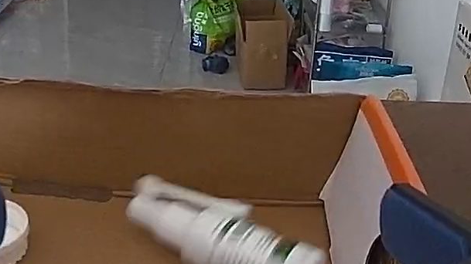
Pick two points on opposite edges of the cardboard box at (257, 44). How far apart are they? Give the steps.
Physical span ≈ 18.6 cm
Opposite edges: (237, 44), (288, 44)
Span in the image = 288 - 237 = 51 px
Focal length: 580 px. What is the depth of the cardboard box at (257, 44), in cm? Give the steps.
Distance = focal length · physical span / span in the image = 580 · 18.6 / 51 = 211.5 cm
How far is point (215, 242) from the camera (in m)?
0.248
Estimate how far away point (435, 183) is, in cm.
32.5
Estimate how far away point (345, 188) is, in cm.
27.5
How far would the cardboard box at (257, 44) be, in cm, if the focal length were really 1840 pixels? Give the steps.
Distance = focal length · physical span / span in the image = 1840 · 18.6 / 51 = 671.1 cm
